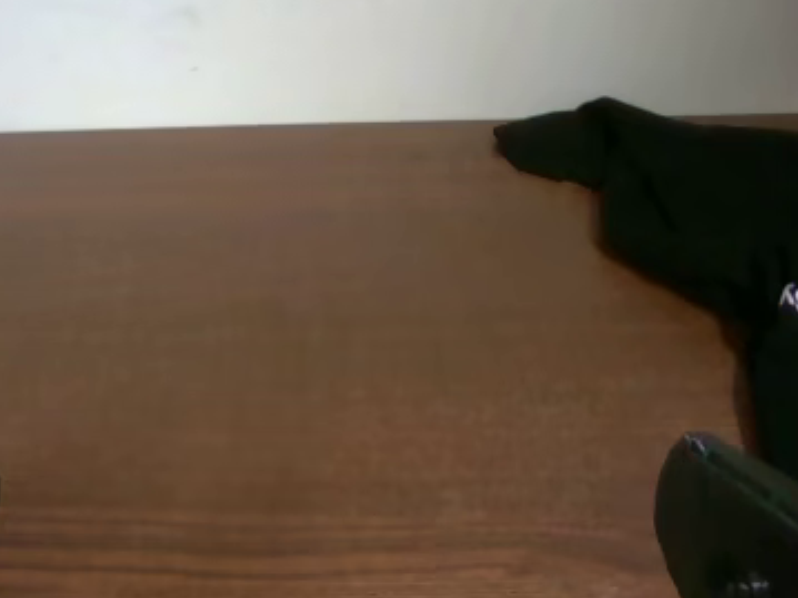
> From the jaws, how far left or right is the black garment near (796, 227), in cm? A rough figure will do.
Right: 28 centimeters
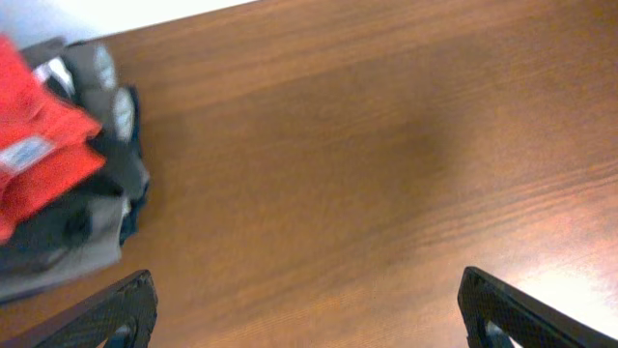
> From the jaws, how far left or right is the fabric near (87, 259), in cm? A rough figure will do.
Left: 22 centimeters
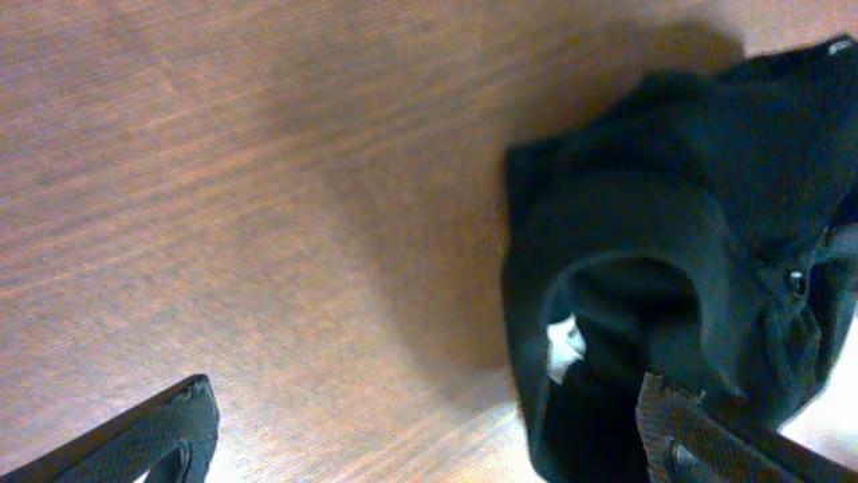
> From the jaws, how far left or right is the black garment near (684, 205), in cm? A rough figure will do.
Right: 9 centimeters
